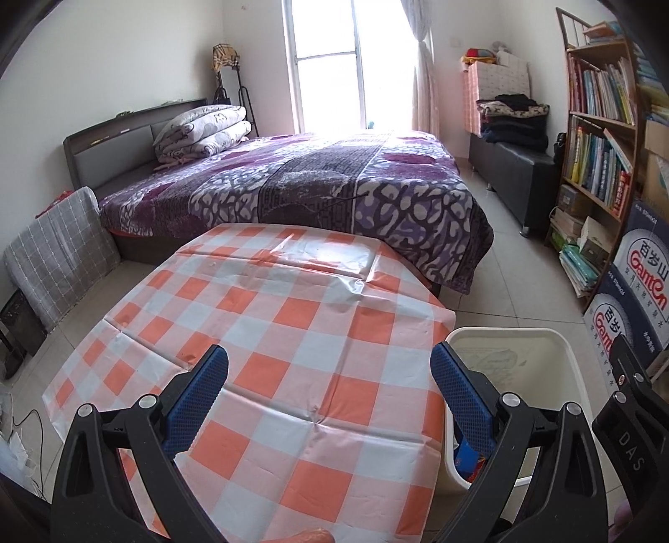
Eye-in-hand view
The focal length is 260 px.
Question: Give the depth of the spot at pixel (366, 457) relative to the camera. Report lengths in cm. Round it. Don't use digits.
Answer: Twenty centimetres

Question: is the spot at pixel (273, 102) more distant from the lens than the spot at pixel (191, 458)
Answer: Yes

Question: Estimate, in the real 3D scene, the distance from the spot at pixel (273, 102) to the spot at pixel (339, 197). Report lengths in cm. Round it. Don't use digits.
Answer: Two hundred forty-eight centimetres

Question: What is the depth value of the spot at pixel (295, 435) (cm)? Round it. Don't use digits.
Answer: Twenty-three centimetres

